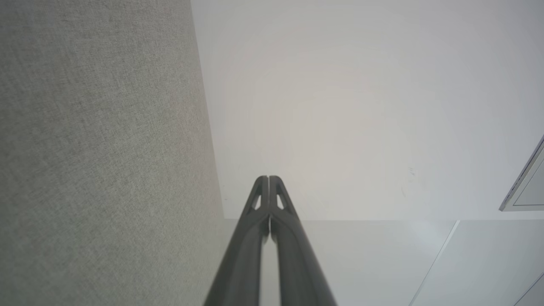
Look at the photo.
What's the distance from my viewpoint to point (200, 157)?
=> Approx. 35.5 cm.
Distance of point (64, 207) from the lens?
=> Approx. 13.2 cm.
How far is point (120, 202) from where the picture was taken?
=> Approx. 17.8 cm.
At what distance from the camera does point (72, 29) appear?
=> Approx. 13.2 cm.
Distance from point (120, 202) to point (131, 131)?
=> Approx. 6.3 cm.
